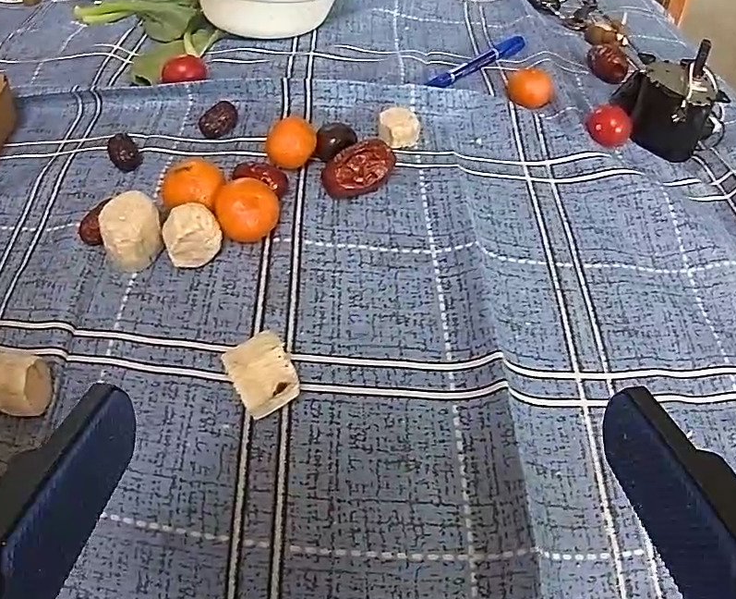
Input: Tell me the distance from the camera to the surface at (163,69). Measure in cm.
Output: 36.4 cm
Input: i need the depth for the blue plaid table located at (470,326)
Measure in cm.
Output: 26.0 cm
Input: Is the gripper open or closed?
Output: Open
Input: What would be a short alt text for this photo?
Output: Gripper over scattered fruit and pale chunks
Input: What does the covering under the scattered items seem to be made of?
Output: Woven fabric
